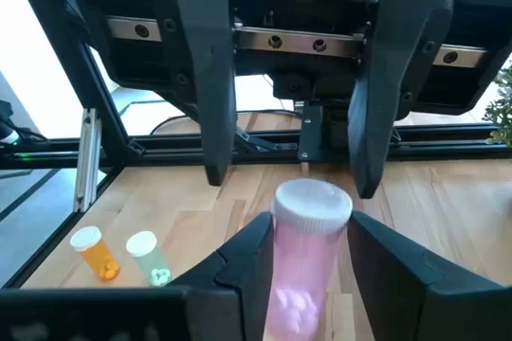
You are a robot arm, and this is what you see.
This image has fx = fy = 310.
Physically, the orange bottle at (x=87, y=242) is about 6.6 cm in length.
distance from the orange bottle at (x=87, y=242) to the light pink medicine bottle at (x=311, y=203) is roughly 29.4 cm
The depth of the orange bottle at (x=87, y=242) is 30.3 cm.
